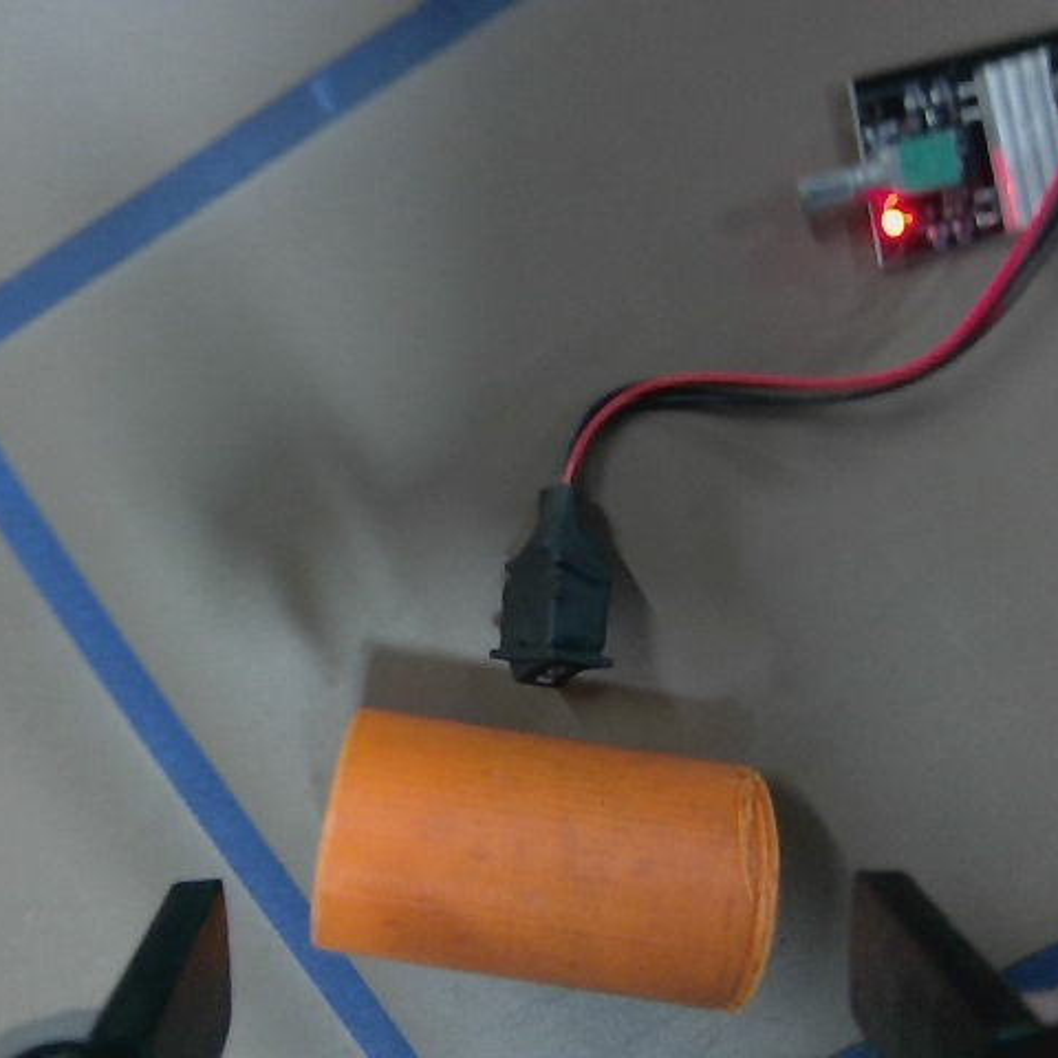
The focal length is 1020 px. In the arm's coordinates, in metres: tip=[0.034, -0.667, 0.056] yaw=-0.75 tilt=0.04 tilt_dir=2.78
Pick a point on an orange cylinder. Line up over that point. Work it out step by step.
Orange cylinder: at (545, 856)
Where the gripper would land: (526, 835)
Error right in the picture ≈ 0.003 m
Error up in the picture ≈ -0.004 m
Picture right, in the arm's axes = (cos(yaw), sin(yaw)) = (cos(-0.75), sin(-0.75)) = (0.732, -0.682)
Picture up, in the arm's axes = (-sin(yaw), cos(yaw)) = (0.682, 0.732)
Move = error right × picture right + error up × picture up = 0.003 × (0.732, -0.682) + (-0.004) × (0.682, 0.732) = (-0.001, -0.005) m
New position = tip + move = (0.034, -0.667) + (-0.001, -0.005) = (0.033, -0.672) m
Distance to move = √((-0.001)² + (-0.005)²) = 0.005 m
Lined up to begin with (within 0.02 m)? 0.005 < 0.02, so yes
